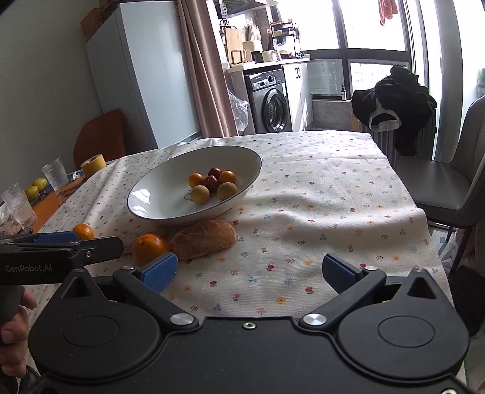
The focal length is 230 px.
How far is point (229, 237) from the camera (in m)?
0.242
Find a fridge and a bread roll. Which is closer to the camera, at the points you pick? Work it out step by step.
Fridge: at (137, 58), depth ~ 83.6 cm
Bread roll: at (202, 238), depth ~ 23.9 cm
Depths: 23.9 < 83.6
Closer: bread roll
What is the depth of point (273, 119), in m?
1.896
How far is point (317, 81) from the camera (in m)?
2.492
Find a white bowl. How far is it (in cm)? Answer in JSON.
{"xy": [160, 196], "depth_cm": 34.4}
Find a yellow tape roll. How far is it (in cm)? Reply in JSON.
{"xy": [91, 166], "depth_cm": 54.5}
